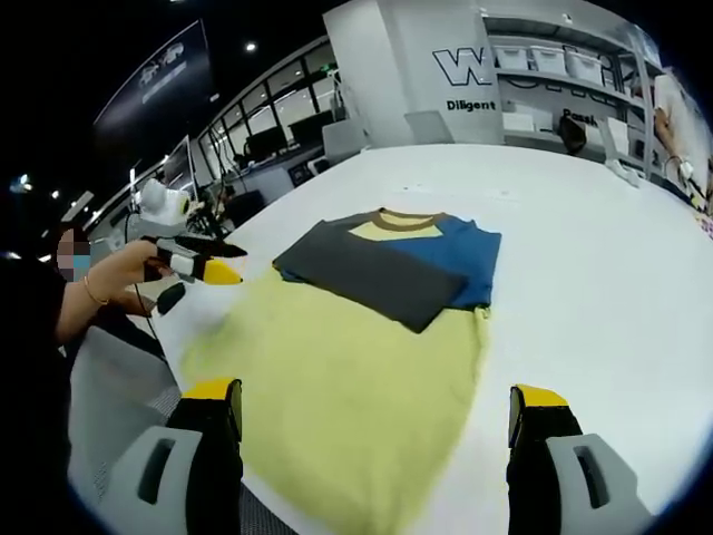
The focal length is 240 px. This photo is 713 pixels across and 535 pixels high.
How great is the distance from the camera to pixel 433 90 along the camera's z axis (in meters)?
1.862

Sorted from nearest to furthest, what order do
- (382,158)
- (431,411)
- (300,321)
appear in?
(431,411) < (300,321) < (382,158)

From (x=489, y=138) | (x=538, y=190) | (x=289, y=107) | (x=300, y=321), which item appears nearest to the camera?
(x=300, y=321)

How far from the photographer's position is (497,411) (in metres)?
0.145

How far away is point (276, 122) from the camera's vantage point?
3.409 metres

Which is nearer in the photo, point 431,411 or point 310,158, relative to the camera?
point 431,411

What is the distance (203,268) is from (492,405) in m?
0.318

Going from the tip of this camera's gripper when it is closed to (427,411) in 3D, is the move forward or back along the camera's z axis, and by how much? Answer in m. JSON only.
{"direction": "forward", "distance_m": 0.036}

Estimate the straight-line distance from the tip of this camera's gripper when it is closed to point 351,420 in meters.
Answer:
0.082

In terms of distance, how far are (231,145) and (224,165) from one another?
68.7cm

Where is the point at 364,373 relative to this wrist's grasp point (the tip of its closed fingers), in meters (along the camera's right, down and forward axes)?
(-0.015, 0.033, 0.077)

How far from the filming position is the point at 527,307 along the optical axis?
210 mm

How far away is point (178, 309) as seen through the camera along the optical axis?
0.388 meters

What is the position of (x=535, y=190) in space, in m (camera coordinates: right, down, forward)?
(0.377, -0.202, 0.408)

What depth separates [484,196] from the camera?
0.422 metres

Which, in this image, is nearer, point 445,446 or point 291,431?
point 445,446

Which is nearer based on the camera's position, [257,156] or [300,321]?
[300,321]

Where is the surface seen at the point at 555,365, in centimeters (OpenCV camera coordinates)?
(16.9, 7.8, 15.3)

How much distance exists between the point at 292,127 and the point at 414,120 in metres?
2.487

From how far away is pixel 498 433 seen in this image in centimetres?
13.2

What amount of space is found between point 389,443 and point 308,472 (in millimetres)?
73

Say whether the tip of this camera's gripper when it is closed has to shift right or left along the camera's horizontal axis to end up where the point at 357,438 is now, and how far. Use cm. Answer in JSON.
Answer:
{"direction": "left", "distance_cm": 2.1}

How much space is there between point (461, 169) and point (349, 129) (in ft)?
6.468

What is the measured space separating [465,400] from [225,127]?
6.312 meters

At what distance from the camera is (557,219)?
311 millimetres

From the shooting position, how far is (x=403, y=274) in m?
0.293

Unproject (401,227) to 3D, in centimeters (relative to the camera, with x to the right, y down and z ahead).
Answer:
(5.4, -8.5, 38.6)
